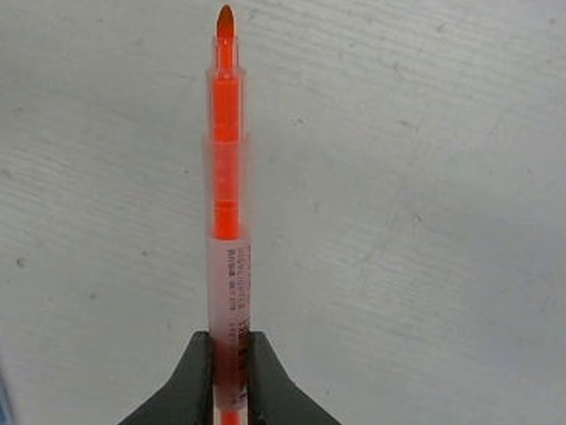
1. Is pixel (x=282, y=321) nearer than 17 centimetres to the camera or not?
No
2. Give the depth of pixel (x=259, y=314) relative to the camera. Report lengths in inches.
Looks like 10 inches.
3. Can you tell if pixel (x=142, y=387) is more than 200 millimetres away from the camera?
Yes
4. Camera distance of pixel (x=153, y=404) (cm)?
Pixel (x=153, y=404) sits about 10 centimetres away.
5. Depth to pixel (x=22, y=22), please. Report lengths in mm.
Somewhere near 216 millimetres.
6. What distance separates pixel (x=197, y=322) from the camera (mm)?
It's roughly 243 millimetres from the lens.
